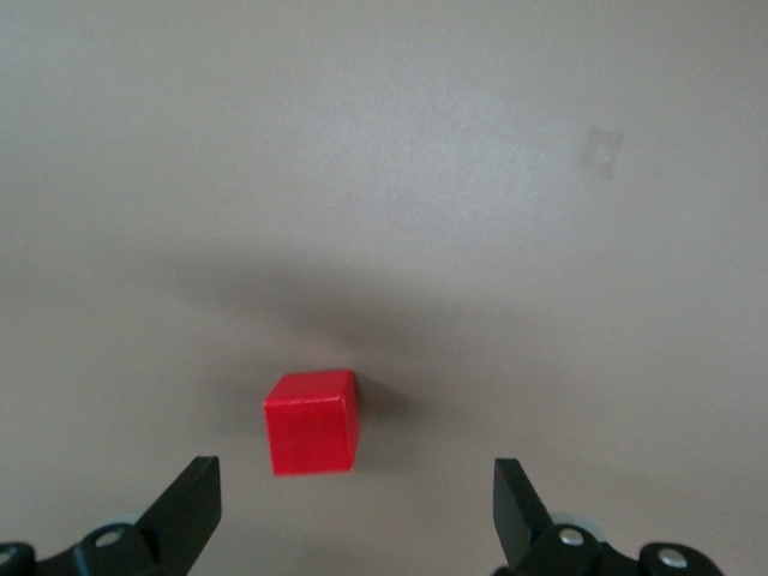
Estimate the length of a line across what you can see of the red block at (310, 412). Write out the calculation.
True size ≈ 6.4 cm
Edges: (308, 372), (315, 474)
Size in pixels = sqrt((315 - 308)^2 + (474 - 372)^2) = 102 px
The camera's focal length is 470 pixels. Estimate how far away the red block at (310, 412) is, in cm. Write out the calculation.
Distance = focal length * true size / size in pixels = 470 * 6.4 / 102 = 29.5 cm
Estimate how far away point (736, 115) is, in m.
0.290
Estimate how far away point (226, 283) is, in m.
0.310
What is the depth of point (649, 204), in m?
0.299
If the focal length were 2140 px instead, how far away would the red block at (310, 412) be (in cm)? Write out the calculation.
Distance = focal length * true size / size in pixels = 2140 * 6.4 / 102 = 134.3 cm
